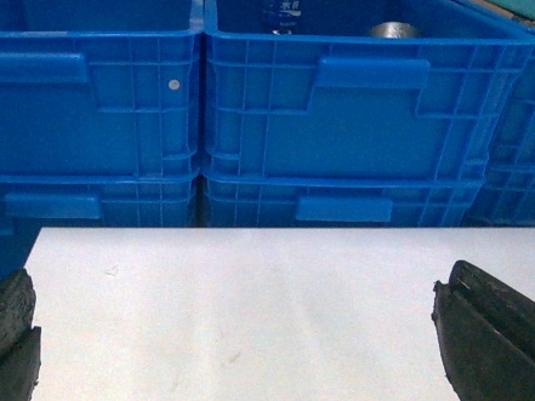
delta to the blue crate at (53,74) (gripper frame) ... left: 137 mm / down: 77 mm / forward: 359 mm
